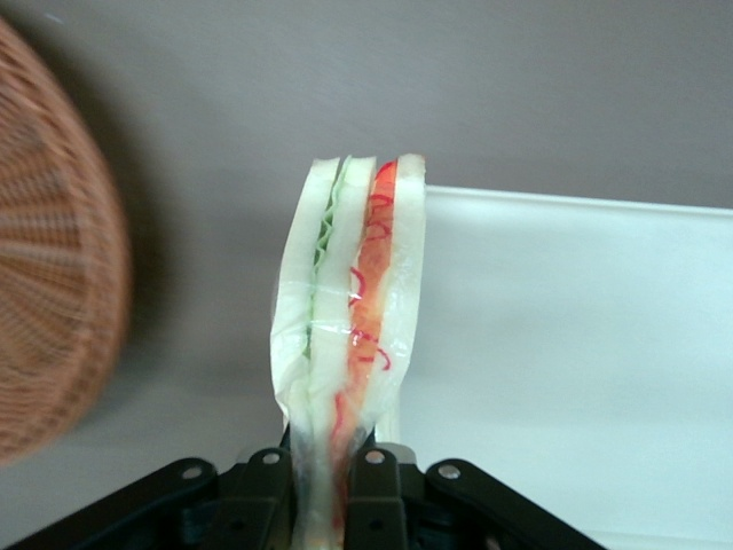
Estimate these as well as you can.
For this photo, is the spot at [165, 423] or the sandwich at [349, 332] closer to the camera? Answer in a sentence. The spot at [165, 423] and the sandwich at [349, 332] differ in depth, and the closer of them is the sandwich at [349, 332].
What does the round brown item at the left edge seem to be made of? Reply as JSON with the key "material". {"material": "woven wicker"}
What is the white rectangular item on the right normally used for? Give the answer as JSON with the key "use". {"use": "holding or serving items"}
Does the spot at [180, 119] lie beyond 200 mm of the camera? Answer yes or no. yes
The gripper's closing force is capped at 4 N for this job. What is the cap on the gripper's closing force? 4 N
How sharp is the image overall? Slightly soft and blurry
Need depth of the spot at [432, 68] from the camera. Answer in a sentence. The depth of the spot at [432, 68] is 253 mm.
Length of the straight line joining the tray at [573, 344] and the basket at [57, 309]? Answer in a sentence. A string stretched from the tray at [573, 344] to the basket at [57, 309] would measure 335 mm.
